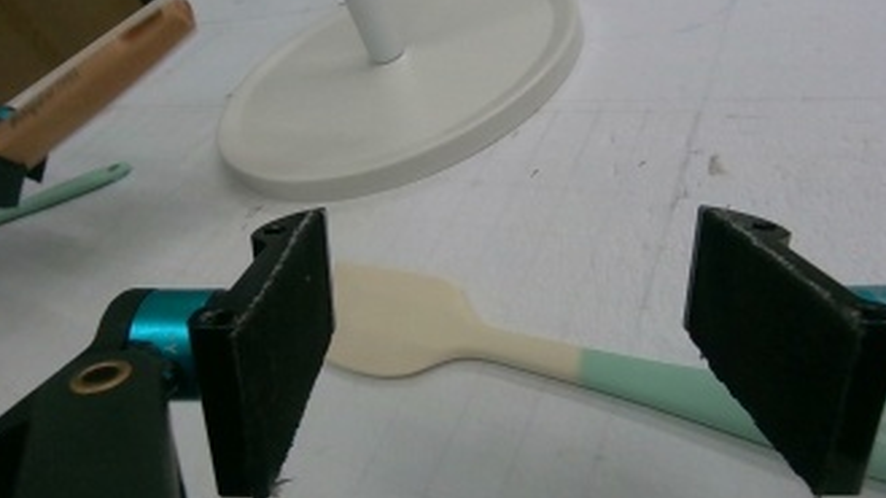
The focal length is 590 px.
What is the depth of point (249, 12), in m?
0.505
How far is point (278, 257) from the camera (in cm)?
8.5
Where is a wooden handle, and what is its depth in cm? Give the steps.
Position in the image: (28, 135)
Opposite edges: (76, 65), (105, 103)
Size in the image = √((105 − 76)² + (103 − 65)²) = 48 px
Real size ≈ 1.8 cm
Distance = focal length × real size ÷ size in the image = 590 × 1.8 ÷ 48 = 22.1 cm
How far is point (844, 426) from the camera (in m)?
0.070
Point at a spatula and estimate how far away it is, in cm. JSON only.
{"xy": [413, 327], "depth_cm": 19.5}
